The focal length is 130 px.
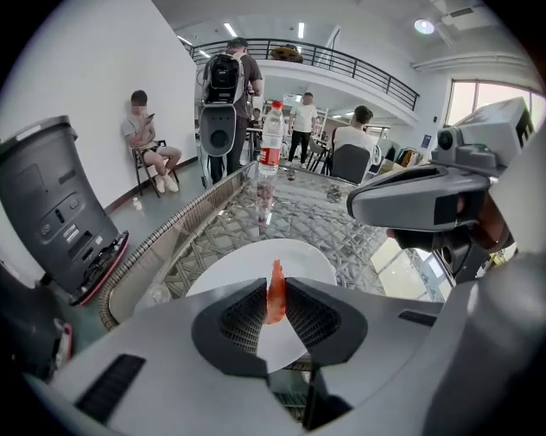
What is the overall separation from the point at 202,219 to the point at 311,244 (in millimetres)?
209

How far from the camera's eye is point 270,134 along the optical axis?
338 millimetres

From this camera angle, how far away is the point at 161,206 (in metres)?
1.203

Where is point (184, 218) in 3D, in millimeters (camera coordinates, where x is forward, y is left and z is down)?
(203, 155, 2)

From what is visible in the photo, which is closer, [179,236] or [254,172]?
[179,236]

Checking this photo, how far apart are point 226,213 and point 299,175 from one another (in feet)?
1.129

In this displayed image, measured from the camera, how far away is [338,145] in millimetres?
1266

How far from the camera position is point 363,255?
0.214 m

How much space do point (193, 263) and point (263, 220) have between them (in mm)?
142

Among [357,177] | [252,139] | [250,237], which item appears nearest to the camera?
[250,237]

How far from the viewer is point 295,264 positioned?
179mm

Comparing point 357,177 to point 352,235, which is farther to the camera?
point 357,177

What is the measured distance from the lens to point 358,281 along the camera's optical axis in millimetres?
171

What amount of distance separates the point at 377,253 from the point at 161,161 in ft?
6.091

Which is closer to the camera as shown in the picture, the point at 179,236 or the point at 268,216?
the point at 179,236

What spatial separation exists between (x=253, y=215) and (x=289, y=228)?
76 mm

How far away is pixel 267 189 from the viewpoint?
35.7cm

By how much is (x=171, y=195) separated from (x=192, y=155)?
1538 millimetres

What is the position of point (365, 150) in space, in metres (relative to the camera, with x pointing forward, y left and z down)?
(1.111, -0.978, -0.709)

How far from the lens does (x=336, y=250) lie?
21.6 cm

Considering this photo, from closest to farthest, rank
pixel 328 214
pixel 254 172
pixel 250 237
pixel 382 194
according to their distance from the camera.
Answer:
pixel 382 194 < pixel 250 237 < pixel 328 214 < pixel 254 172

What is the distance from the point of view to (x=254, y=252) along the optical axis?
0.173m

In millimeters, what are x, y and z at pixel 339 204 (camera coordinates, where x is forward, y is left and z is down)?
(359, -197, -41)
